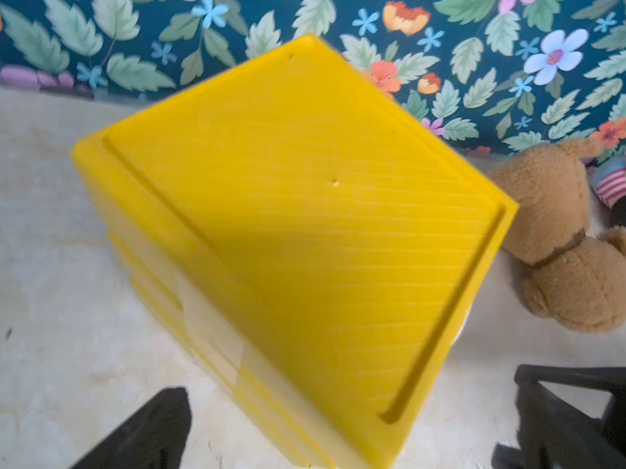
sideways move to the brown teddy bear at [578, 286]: 27 cm to the right
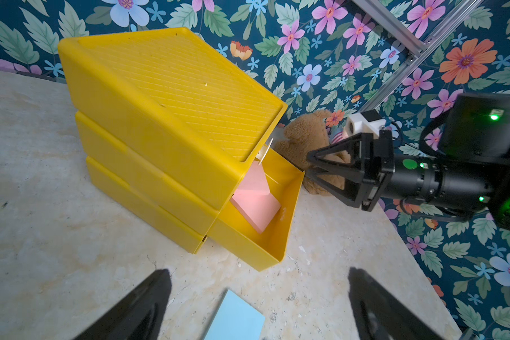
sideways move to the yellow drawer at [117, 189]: 22 cm to the left
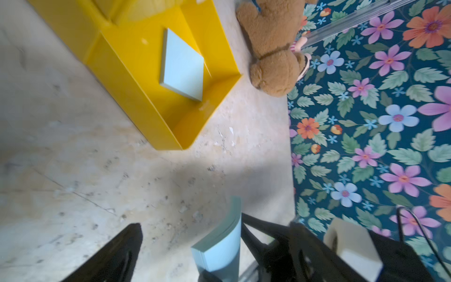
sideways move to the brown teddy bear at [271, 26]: 13 cm to the right
